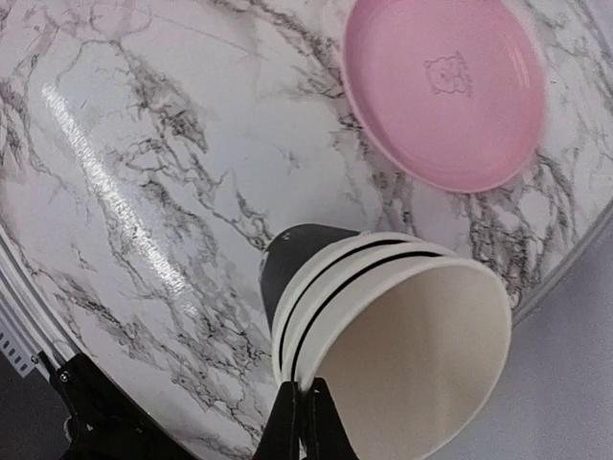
Say the depth of the spot at (x=190, y=367). Roughly is fine.

0.27 metres

The spot at (x=135, y=400) — depth? Roughly is fine.

0.27 metres

What's the depth to the spot at (x=305, y=219)? Roughly is fine.

0.26 metres

Quick check: how far is the spot at (x=192, y=273) from the spot at (x=135, y=400)? Roughly is fine.

0.16 metres

Estimate the distance that separates the spot at (x=305, y=219) and the spot at (x=79, y=389). Roughly is fine.

0.30 metres

What's the camera depth reading for the spot at (x=464, y=297)? Roughly is fine.

0.11 metres

quick q: the spot at (x=192, y=273) under 0.12 metres from the cam? Write 1 for yes and 0 for no.

0

Tell me how far into the scene the spot at (x=207, y=300) sits, measured from the camera. Roughly is fine.

0.26 metres

